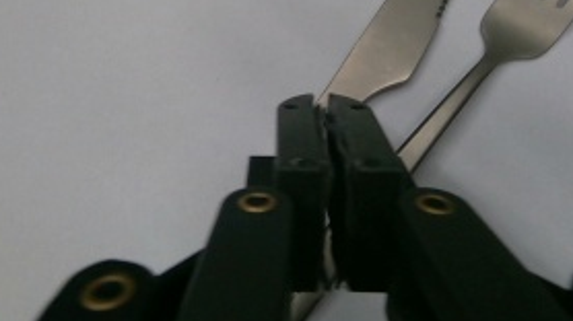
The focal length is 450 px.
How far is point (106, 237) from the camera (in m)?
0.132
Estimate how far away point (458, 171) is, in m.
0.127
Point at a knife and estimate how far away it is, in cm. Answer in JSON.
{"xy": [378, 66], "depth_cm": 14.4}
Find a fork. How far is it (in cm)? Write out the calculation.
Pixel: (536, 7)
Endpoints: (493, 2), (550, 46)
Apparent size = sqrt((550 - 493)^2 + (46 - 2)^2) = 72 px
Real size ≈ 2.3 cm
Distance = focal length * real size / apparent size = 450 * 2.3 / 72 = 14.4 cm
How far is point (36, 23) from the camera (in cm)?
17.3
